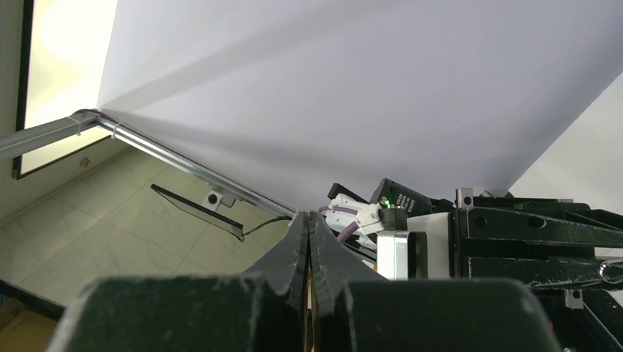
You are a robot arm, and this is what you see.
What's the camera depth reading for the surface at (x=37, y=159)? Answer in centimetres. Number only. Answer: 239.8
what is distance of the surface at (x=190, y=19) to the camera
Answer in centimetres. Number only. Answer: 65.8
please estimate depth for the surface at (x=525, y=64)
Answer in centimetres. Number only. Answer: 60.9
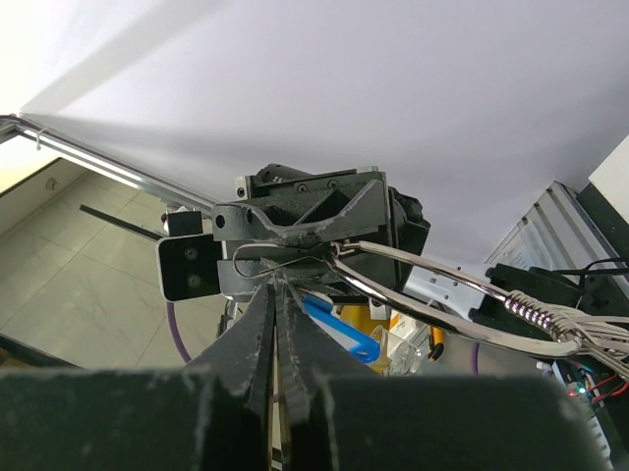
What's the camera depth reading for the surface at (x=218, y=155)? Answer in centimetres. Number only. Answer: 75.4
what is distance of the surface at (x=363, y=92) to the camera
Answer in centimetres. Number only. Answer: 65.5
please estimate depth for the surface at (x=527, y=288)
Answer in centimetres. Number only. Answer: 43.0
